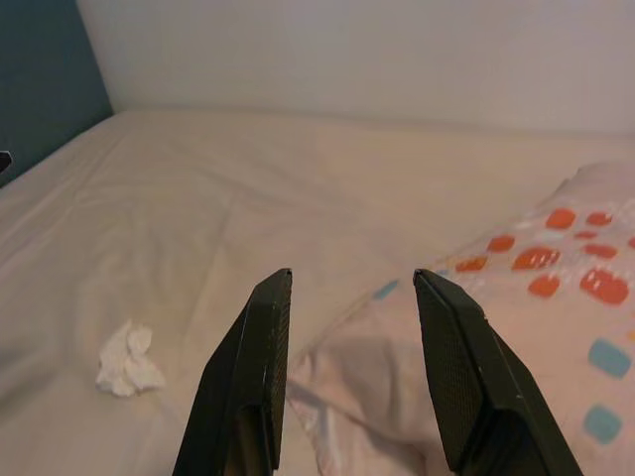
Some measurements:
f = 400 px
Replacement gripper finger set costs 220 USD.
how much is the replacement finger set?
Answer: 220 USD
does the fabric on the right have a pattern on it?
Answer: Yes, it's printed with colored spots.
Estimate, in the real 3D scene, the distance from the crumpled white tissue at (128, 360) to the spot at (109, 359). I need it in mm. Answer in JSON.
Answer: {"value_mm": 19}
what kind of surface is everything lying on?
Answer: It looks like a bed or similar soft surface covered with a plain pale sheet.
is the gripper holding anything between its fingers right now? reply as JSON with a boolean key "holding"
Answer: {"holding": false}
